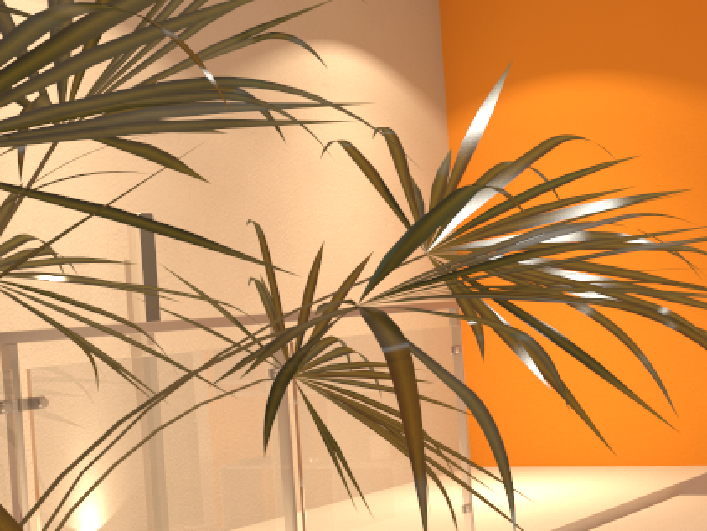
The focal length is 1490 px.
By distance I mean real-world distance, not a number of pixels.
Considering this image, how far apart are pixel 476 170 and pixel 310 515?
373 cm

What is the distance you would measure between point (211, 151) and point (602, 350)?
232 cm

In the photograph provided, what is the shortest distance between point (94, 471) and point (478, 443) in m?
4.35

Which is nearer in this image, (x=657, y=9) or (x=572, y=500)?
(x=572, y=500)

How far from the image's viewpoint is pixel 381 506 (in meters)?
4.75

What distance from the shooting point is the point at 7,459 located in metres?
3.56

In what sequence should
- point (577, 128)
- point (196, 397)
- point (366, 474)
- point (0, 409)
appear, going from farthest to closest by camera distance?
1. point (577, 128)
2. point (366, 474)
3. point (196, 397)
4. point (0, 409)

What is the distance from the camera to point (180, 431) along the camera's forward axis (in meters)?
4.03

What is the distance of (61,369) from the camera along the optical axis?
371cm

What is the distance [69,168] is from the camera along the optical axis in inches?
227

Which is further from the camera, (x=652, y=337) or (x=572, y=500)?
(x=652, y=337)

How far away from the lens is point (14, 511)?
3.56 m

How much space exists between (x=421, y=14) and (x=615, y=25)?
106cm

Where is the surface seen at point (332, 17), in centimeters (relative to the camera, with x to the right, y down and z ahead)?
(-9, -118, 720)

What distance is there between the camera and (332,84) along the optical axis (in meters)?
7.16

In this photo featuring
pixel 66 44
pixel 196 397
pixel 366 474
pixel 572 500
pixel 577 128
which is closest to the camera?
pixel 66 44

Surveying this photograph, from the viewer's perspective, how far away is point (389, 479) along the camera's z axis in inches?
189

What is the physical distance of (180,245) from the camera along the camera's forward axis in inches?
245

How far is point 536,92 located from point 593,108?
342 mm

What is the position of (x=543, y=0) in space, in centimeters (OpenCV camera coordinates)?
(98, -137, 763)

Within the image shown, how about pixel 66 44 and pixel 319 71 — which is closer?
pixel 66 44

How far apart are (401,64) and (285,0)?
0.95 m

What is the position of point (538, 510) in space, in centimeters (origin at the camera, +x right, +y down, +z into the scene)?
(77, 102, 614)
